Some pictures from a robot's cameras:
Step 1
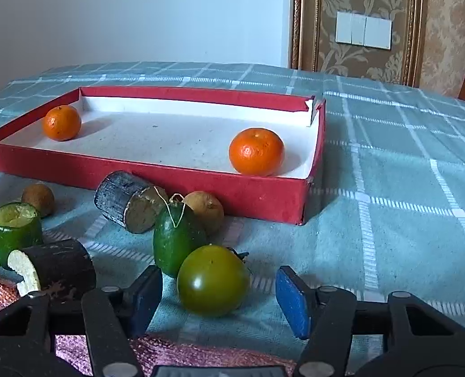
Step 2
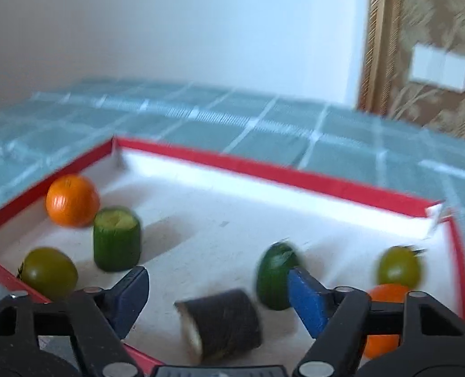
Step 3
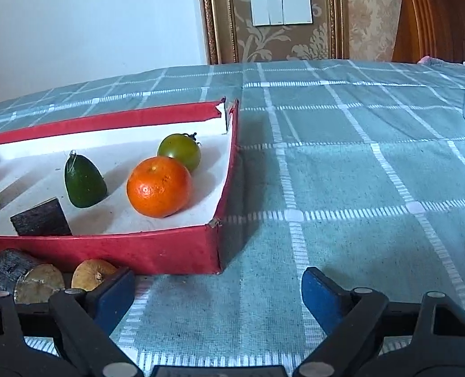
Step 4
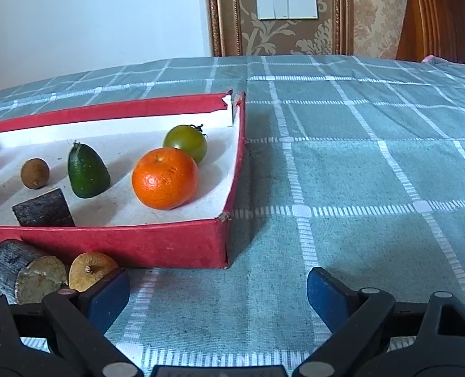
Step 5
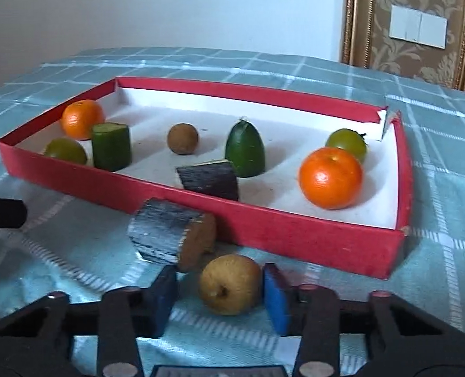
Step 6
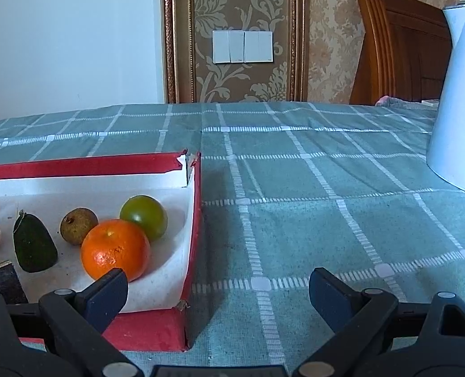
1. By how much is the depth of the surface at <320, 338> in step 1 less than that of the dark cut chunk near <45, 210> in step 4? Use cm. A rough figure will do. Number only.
11
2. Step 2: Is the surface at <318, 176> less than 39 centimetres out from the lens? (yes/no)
yes
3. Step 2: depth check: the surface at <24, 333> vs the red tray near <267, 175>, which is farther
red tray near <267, 175>
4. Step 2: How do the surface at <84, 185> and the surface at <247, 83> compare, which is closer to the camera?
surface at <84, 185>
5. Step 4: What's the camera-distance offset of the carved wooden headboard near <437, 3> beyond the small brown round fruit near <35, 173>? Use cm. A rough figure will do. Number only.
56
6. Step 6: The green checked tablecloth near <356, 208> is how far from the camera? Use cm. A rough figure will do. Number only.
29
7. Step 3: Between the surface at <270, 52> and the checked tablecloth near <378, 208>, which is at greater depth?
surface at <270, 52>
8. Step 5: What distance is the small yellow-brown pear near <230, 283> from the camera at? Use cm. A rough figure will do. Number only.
13
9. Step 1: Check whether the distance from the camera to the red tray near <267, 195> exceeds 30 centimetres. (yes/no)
no
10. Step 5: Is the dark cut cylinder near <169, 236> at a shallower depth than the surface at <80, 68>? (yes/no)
yes
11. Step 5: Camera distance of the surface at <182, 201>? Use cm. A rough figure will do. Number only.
18
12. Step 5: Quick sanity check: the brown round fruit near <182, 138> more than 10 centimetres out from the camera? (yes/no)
yes
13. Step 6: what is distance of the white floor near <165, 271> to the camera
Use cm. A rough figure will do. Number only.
21
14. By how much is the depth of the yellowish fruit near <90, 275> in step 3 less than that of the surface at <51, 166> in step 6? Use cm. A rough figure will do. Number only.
14
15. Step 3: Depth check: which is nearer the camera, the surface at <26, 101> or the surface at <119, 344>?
surface at <119, 344>
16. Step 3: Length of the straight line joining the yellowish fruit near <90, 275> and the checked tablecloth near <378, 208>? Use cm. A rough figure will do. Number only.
19
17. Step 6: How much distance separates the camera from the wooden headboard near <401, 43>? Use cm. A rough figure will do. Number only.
96
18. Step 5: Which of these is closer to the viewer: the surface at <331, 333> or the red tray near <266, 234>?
surface at <331, 333>
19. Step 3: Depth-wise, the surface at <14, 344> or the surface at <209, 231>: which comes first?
surface at <14, 344>
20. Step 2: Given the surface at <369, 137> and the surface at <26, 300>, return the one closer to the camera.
surface at <26, 300>
